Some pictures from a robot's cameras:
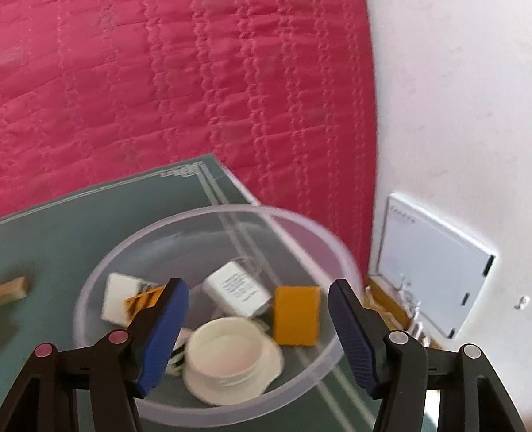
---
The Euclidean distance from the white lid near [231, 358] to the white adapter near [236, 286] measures 5.8 centimeters.
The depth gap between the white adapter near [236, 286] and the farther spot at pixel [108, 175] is 33.2 centimeters.
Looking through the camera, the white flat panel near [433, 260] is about 68.8 centimeters away.
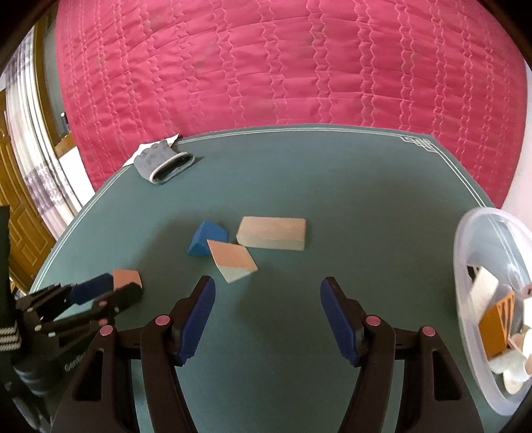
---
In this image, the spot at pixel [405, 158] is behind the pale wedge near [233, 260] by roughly 11.0 centimeters.
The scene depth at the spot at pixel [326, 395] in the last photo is 9.0 centimeters.
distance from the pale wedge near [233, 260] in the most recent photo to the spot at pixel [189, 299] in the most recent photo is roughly 7.4 centimeters
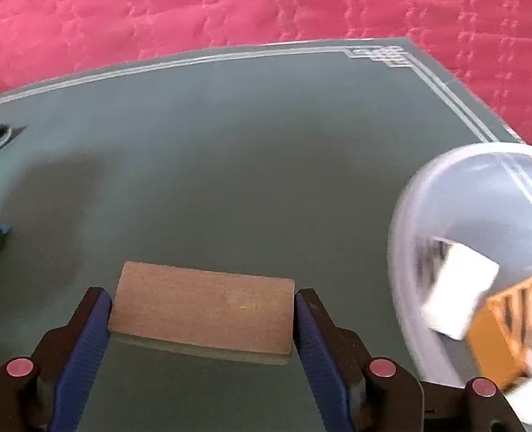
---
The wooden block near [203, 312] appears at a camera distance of 11.5 centimeters.
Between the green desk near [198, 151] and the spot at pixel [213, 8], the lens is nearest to the green desk near [198, 151].
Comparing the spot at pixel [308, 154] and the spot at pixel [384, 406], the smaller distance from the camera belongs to the spot at pixel [384, 406].
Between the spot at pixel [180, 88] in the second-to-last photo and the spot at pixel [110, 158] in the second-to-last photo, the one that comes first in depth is the spot at pixel [180, 88] in the second-to-last photo.
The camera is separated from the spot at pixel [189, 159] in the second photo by 33.0 centimeters.
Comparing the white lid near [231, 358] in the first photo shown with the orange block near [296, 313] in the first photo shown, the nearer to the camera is the white lid.
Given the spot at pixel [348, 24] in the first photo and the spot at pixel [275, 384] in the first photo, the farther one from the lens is the spot at pixel [348, 24] in the first photo.
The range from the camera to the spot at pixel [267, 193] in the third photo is 25.1 centimeters.
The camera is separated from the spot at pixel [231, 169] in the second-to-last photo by 29.9 centimeters.
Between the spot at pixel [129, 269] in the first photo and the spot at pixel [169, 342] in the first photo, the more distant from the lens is the spot at pixel [129, 269] in the first photo.
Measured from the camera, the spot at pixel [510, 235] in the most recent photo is 20.9 centimeters away.
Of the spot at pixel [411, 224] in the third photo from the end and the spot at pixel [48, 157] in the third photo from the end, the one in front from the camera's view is the spot at pixel [48, 157] in the third photo from the end.
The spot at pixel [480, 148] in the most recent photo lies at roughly 22.3 centimeters from the camera.
